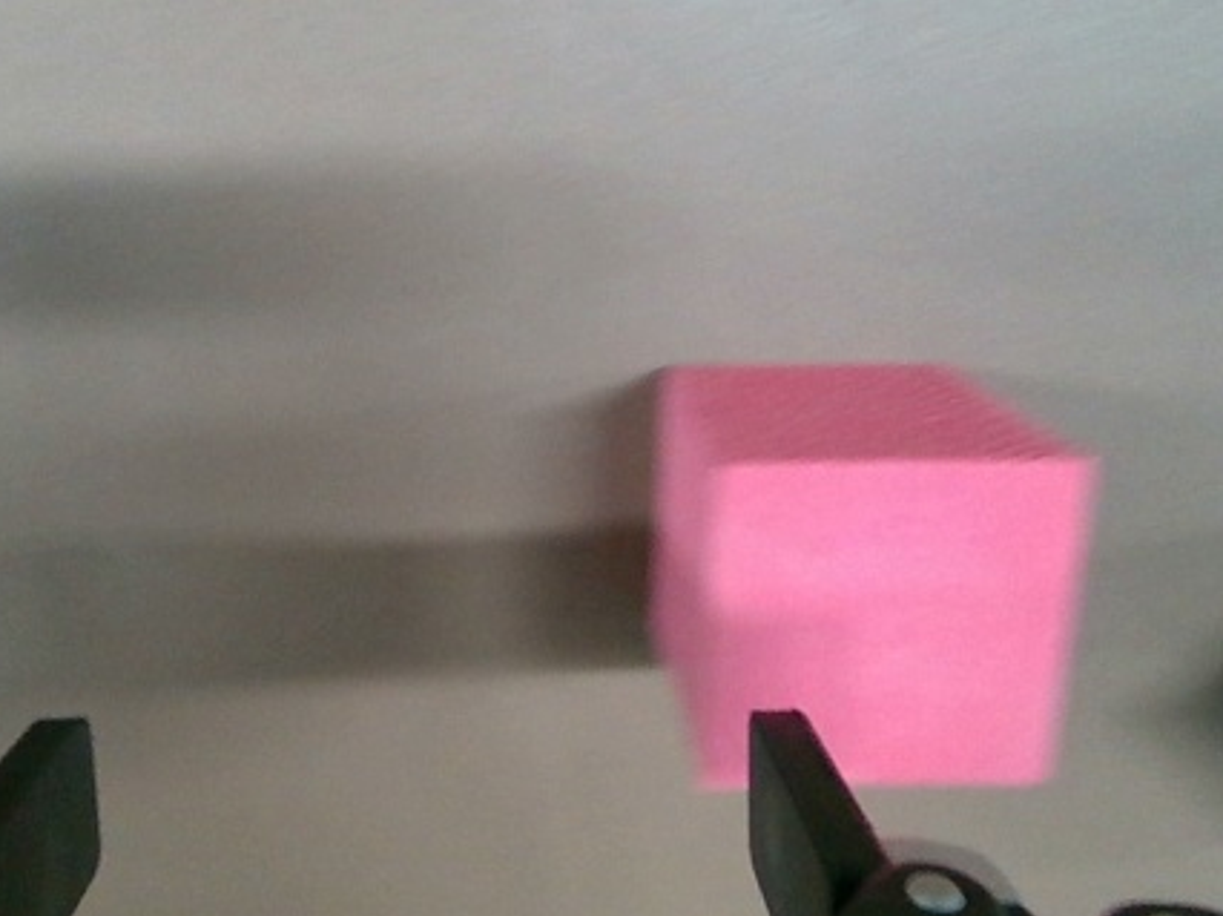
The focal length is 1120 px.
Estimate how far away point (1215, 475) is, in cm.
23.6
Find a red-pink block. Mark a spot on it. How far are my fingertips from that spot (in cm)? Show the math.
Where the fingertips would meet: at (423, 727), depth: about 16.4 cm
Red-pink block: at (871, 532), depth: about 18.4 cm
Ahead = object depth - fingertip depth = 18.4 - 16.4 = 2.0 cm
Right of the fingertips: about 7.3 cm
Down from the fingertips: about -2.5 cm
Straight-line distance = sqrt(ahead^2 + right^2 + down^2) = sqrt(2.0^2 + 7.3^2 + (-2.5)^2) = 8.0 cm
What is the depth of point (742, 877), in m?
0.259
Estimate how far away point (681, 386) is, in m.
0.221
